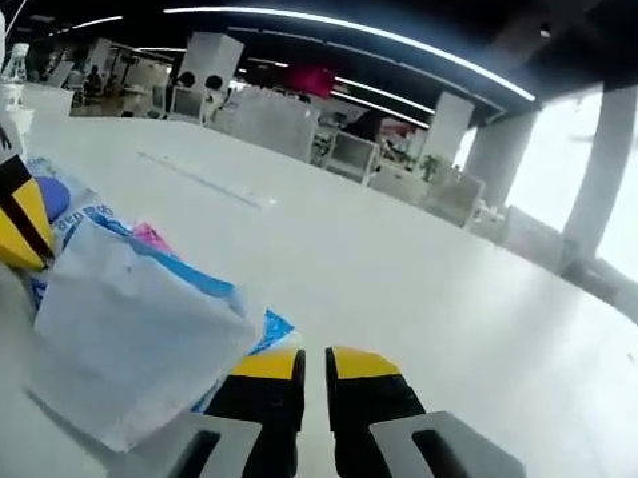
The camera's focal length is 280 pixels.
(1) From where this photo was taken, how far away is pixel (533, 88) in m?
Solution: 2.97
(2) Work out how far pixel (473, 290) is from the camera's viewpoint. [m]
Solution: 0.40
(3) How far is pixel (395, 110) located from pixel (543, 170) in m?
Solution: 3.00
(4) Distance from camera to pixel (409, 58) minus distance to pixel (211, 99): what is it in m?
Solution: 1.25
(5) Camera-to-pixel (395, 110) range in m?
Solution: 4.90
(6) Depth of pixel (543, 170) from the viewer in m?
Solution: 2.95
